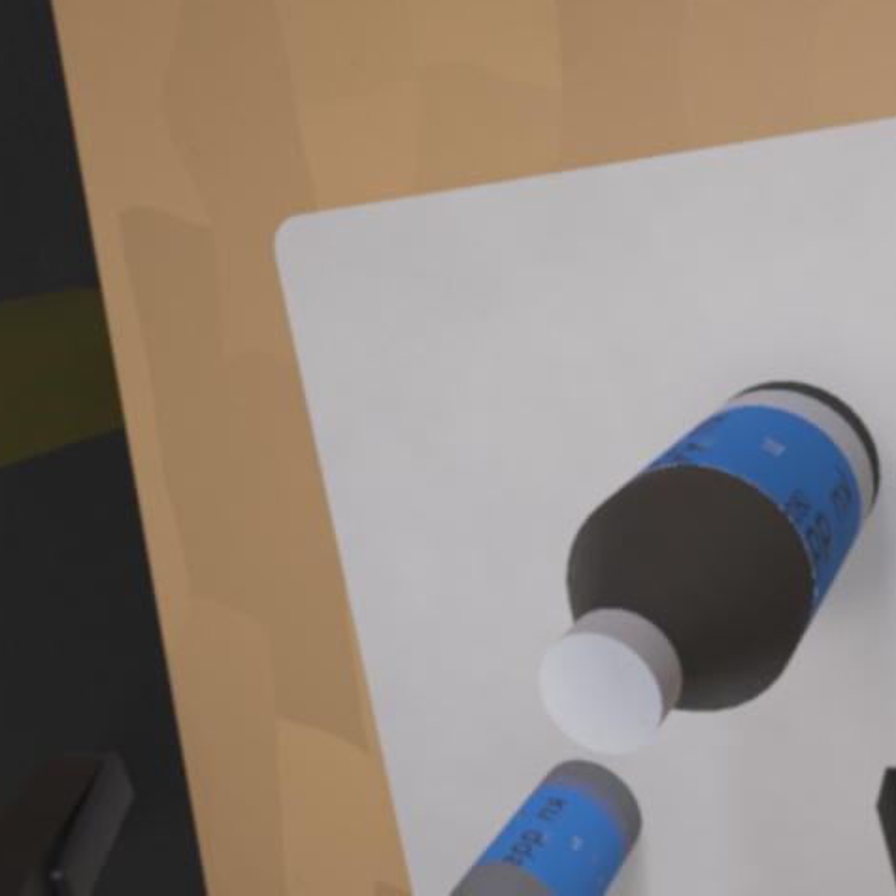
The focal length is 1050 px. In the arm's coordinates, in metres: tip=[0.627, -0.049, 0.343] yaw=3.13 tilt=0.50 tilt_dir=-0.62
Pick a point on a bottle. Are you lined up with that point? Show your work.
Bottle: at (710, 564)
Going straight down, the gripper lands at: (869, 358)
Gap right in the picture ≈ -0.012 m
Gap up in the picture ≈ -0.024 m
Picture right, in the arm's axes = (cos(yaw), sin(yaw)) = (cos(3.13), sin(3.13)) = (-1.000, 0.012)
Picture up, in the arm's axes = (-sin(yaw), cos(yaw)) = (-0.012, -1.000)
Move = gap right * picture right + gap up * picture up = -0.012 * (-1.000, 0.012) + (-0.024) * (-0.012, -1.000) = (0.012, 0.024) m
Target = tip + move = (0.627, -0.049) + (0.012, 0.024) = (0.639, -0.025) m
Distance to move = sqrt(0.012^2 + 0.024^2) = 0.027 m
Lined up (within 0.02 m)? 0.027 >= 0.02, so no
